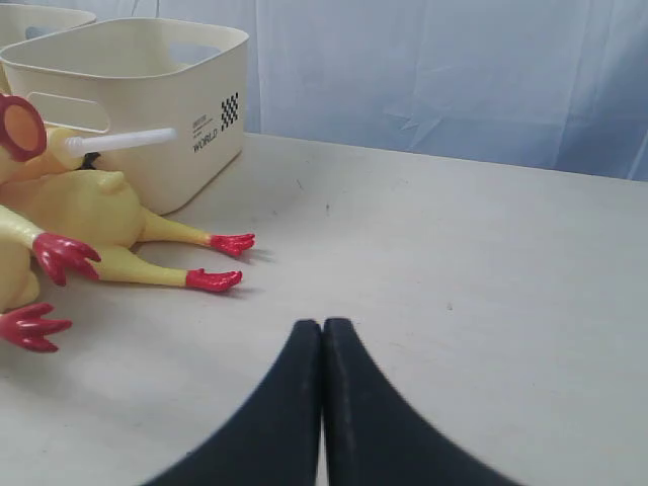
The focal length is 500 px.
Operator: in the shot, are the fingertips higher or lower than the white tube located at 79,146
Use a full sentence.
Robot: In the shot, the fingertips appear lower than the white tube located at 79,146.
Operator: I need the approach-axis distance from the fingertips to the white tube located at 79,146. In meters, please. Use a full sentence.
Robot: Depth-wise, along the approach, the white tube located at 79,146 lies in front of the fingers by 0.319 meters.
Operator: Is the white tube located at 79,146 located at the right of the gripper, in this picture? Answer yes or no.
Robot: no
